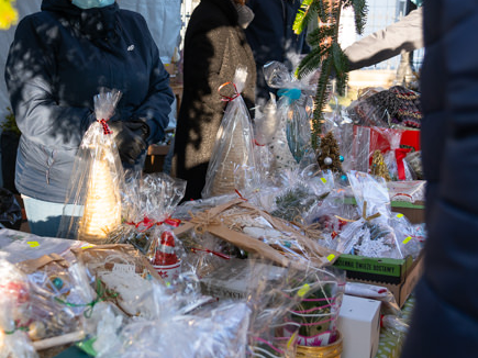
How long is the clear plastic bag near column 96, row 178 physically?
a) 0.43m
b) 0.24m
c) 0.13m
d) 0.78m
a

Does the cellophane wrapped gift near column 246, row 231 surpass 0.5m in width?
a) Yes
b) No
b

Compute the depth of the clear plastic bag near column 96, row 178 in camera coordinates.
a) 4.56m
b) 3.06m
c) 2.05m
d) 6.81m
c

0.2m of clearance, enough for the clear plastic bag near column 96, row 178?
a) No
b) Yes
b

